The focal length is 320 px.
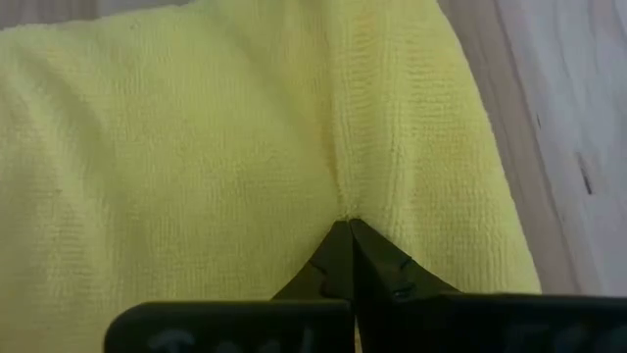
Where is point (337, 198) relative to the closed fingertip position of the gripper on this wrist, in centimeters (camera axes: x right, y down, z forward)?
(-0.3, -1.2, 0.0)

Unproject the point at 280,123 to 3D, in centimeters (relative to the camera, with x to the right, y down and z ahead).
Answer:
(-1.2, -1.9, 11.2)

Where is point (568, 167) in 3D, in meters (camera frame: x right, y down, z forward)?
(0.099, -0.004, 0.123)

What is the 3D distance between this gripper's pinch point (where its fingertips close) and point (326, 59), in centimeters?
6.2

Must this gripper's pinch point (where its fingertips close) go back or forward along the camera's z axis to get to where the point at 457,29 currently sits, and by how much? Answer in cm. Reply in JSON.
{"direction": "forward", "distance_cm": 2.0}

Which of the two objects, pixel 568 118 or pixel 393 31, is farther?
pixel 568 118

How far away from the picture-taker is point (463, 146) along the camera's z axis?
0.099 meters

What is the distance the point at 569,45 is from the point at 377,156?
103 millimetres

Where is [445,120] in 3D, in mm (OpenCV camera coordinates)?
(41, -18, 100)

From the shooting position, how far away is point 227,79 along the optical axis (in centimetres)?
11.4

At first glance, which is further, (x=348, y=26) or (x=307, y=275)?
(x=348, y=26)

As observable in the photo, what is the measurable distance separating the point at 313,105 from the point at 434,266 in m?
0.067

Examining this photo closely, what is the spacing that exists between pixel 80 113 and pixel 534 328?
0.133 metres

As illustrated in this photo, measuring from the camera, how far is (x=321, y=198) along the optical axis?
0.357 feet

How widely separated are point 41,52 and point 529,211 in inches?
7.30

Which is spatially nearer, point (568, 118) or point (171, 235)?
point (171, 235)

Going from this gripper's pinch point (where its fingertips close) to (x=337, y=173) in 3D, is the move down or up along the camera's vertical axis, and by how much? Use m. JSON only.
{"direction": "up", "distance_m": 0.020}

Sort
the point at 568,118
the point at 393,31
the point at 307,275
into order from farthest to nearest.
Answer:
1. the point at 568,118
2. the point at 393,31
3. the point at 307,275

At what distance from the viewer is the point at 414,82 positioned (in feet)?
0.335

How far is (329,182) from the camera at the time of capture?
11.0 cm

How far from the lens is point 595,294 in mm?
116

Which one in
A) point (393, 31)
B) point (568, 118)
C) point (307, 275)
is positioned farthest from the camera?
point (568, 118)

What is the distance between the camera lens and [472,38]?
0.129 metres

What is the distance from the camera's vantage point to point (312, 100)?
0.375ft

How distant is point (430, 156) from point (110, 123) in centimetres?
10.7

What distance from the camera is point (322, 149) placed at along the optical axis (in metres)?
0.112

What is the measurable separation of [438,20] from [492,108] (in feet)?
0.140
